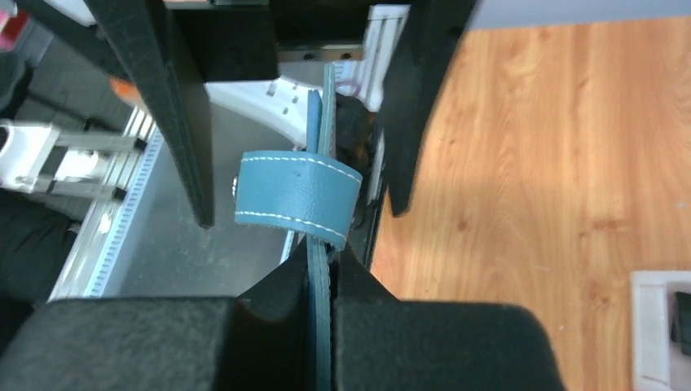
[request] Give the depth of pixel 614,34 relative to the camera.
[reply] 51.3 cm
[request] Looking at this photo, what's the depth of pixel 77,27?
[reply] 32.7 cm
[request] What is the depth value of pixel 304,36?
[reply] 16.3 cm
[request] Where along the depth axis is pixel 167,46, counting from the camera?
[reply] 12.1 cm
